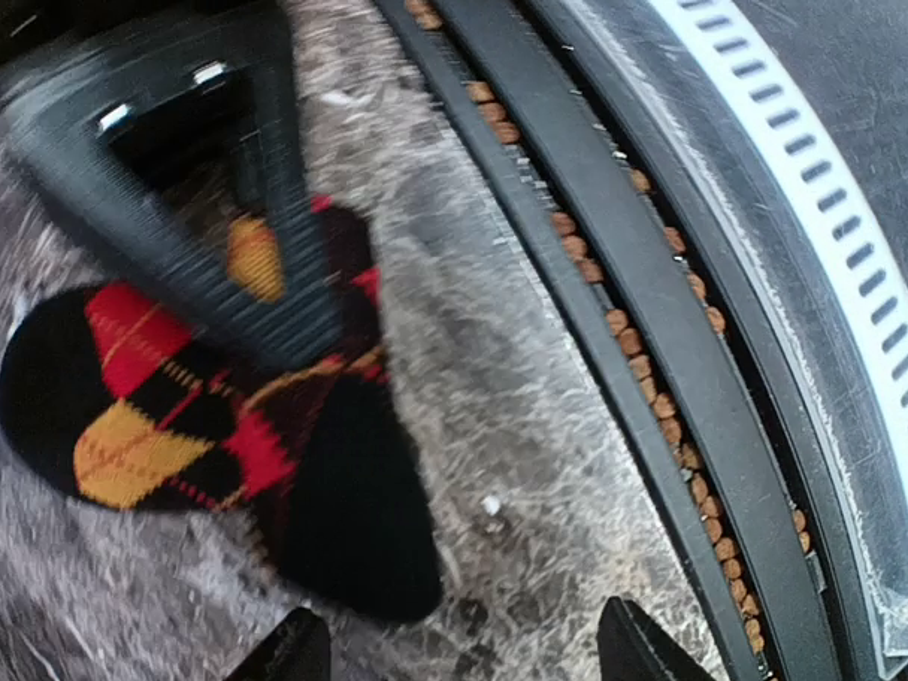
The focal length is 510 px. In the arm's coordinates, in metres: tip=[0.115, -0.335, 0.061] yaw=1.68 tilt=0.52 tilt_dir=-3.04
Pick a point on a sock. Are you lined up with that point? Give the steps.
Sock: at (135, 417)
Where the gripper would land: (463, 567)
Error right in the image ≈ -0.103 m
Error up in the image ≈ 0.042 m
Image right, in the arm's axes = (cos(yaw), sin(yaw)) = (cos(1.68), sin(1.68)) = (-0.109, 0.994)
Image up, in the arm's axes = (-sin(yaw), cos(yaw)) = (-0.994, -0.109)
Move = error right · image right + error up · image up = -0.103 · (-0.109, 0.994) + 0.042 · (-0.994, -0.109) = (-0.031, -0.107) m
Goal = tip + move = (0.115, -0.335) + (-0.031, -0.107) = (0.084, -0.442) m
Distance to move = √((-0.031)² + (-0.107)²) = 0.111 m
Lined up (within 0.02 m)? 0.111 ≥ 0.02, so no
